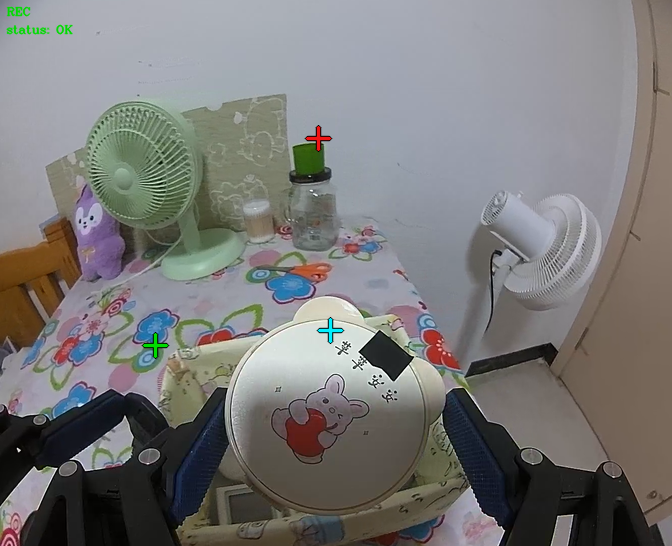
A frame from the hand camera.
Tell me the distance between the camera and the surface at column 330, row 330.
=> 4.5 in
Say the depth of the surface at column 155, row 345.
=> 14.6 in
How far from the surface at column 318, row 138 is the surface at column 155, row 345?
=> 18.9 in
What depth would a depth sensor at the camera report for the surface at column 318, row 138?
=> 23.2 in
